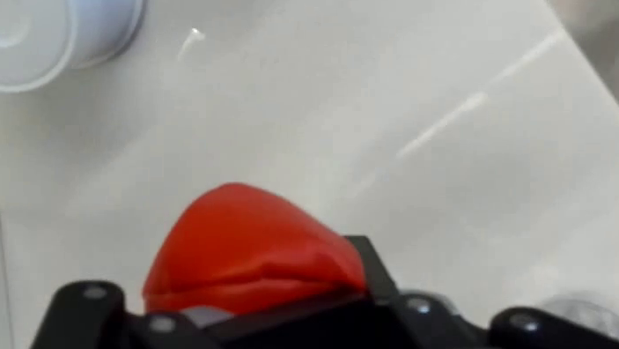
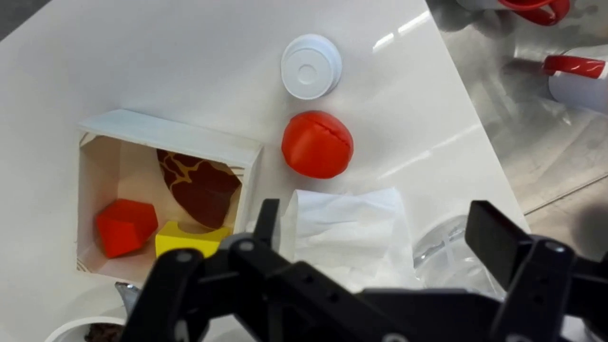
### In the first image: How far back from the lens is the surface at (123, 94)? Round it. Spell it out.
eight inches

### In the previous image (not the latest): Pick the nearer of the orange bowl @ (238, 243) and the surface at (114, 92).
the orange bowl @ (238, 243)

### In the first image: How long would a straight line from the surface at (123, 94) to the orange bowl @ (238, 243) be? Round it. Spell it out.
three inches

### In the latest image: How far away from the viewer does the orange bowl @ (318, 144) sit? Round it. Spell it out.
ten inches

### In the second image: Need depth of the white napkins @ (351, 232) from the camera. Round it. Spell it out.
eleven inches

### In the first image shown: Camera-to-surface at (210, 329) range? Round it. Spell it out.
five inches

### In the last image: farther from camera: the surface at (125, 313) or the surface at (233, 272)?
the surface at (125, 313)

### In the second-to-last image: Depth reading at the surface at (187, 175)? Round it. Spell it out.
eight inches

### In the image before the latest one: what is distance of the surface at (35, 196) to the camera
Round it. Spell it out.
eight inches

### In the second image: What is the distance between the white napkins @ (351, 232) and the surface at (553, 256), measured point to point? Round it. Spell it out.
seven inches

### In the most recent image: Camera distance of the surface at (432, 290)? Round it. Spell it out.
four inches

